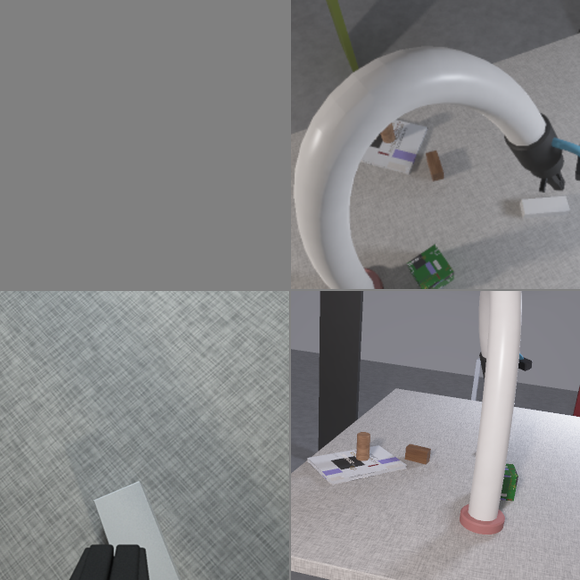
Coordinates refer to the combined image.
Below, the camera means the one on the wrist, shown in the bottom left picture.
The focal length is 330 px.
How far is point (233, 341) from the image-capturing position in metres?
0.270

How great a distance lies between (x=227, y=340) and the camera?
0.271 meters

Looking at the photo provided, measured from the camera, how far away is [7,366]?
11.34 inches

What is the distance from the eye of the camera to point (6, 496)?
256 millimetres

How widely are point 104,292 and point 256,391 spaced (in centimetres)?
15.9

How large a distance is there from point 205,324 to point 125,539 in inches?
7.24

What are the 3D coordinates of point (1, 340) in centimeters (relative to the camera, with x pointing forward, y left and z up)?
(29.6, 12.7, 8.4)

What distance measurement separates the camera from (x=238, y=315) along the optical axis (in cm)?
27.6

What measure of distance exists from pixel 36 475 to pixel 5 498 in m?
0.029

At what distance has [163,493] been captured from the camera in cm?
24.3

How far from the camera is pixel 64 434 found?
0.265m

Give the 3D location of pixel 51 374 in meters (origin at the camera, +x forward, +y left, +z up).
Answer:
(0.281, 0.079, 0.052)

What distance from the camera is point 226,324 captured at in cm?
27.5
